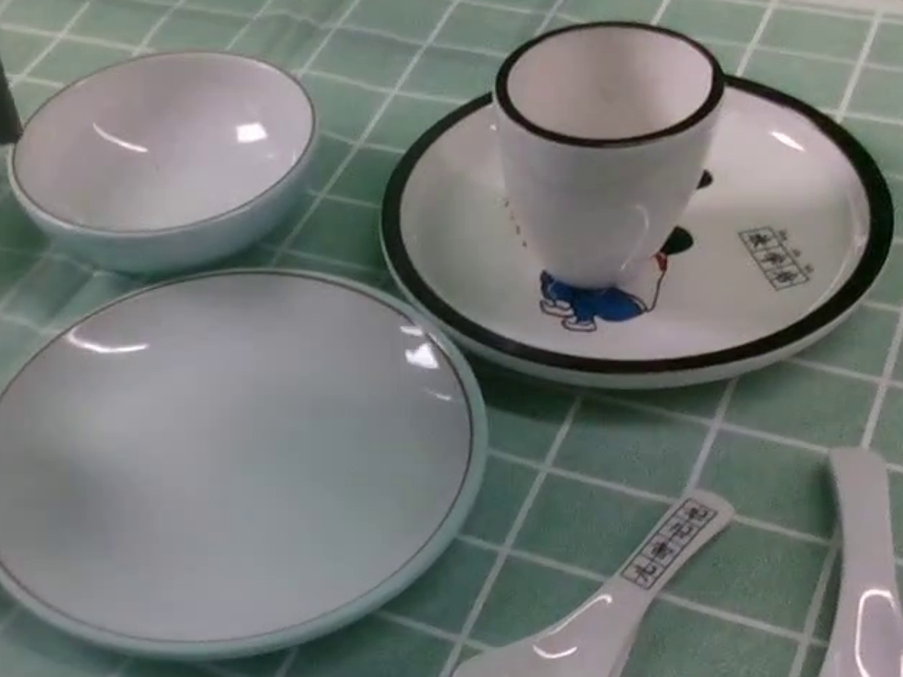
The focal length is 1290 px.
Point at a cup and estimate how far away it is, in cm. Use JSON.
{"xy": [607, 95], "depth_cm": 47.2}
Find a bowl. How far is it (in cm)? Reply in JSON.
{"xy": [162, 152], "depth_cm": 58.1}
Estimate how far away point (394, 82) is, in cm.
61.4
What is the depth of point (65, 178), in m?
0.551
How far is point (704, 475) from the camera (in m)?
0.444
